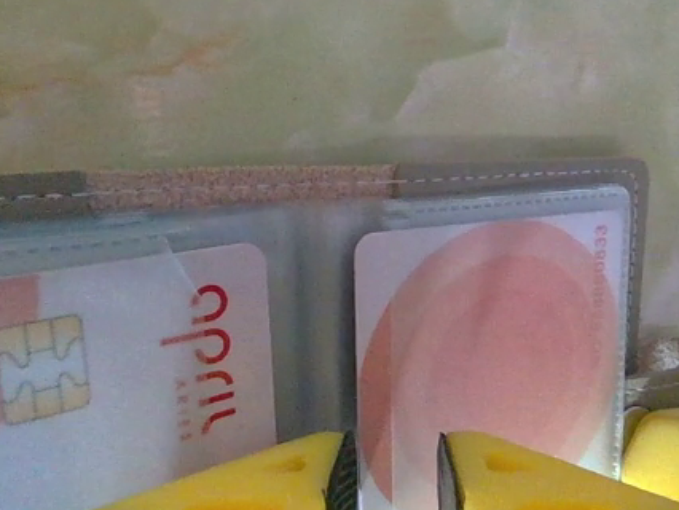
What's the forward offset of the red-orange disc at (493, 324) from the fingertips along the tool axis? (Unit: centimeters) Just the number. 1.4
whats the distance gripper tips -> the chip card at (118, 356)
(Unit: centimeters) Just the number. 4.2
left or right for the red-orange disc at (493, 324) right
